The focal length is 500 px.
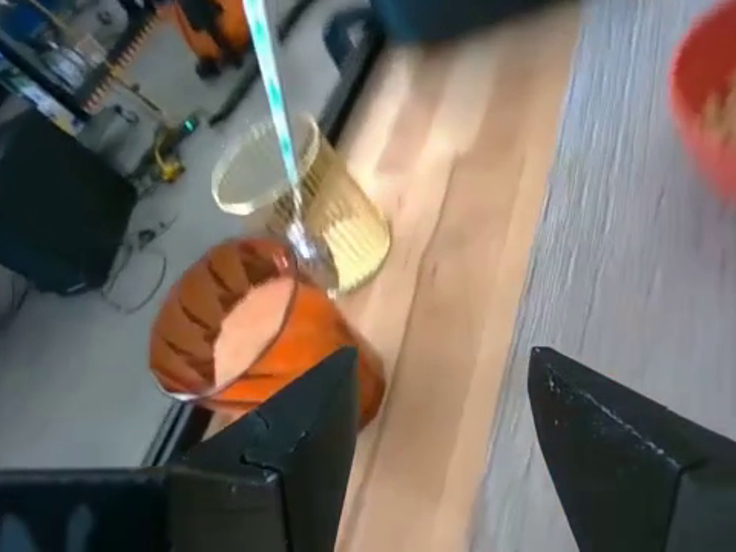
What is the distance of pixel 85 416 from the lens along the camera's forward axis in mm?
1806

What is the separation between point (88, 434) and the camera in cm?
174.0

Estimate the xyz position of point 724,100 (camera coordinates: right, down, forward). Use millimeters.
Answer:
(194, -96, 256)

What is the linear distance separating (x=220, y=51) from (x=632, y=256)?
285.1cm

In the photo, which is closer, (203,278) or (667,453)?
(667,453)

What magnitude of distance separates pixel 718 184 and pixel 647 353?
0.287 feet

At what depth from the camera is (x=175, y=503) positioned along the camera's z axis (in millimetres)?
37

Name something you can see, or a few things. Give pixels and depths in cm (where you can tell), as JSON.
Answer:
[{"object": "clear glass", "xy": [307, 207]}, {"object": "small orange cup", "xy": [250, 331], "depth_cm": 27.0}]

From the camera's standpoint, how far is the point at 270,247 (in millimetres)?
261

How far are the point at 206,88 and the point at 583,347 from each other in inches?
114.45

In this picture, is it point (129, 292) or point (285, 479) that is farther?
point (129, 292)

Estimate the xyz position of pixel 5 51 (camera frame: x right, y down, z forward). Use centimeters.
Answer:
(-193.4, -120.1, 277.4)

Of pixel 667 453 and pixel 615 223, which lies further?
pixel 615 223

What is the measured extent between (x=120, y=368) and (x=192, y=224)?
2.073 feet

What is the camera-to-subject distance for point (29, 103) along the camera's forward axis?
334.9 cm

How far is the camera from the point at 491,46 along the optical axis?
0.432m

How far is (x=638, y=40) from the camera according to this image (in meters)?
0.352

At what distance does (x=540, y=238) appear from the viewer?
0.307m
